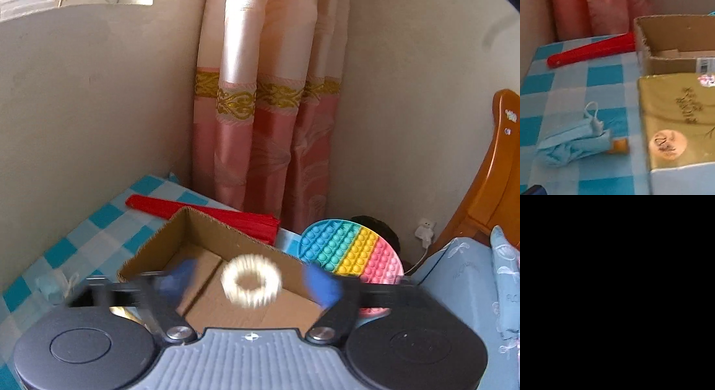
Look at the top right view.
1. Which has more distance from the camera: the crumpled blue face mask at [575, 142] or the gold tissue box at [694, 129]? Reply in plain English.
Farther: the crumpled blue face mask
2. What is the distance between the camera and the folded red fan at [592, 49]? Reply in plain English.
The camera is 48.1 centimeters from the folded red fan at [592, 49].
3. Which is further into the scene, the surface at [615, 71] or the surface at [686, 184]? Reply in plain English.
It would be the surface at [615, 71].
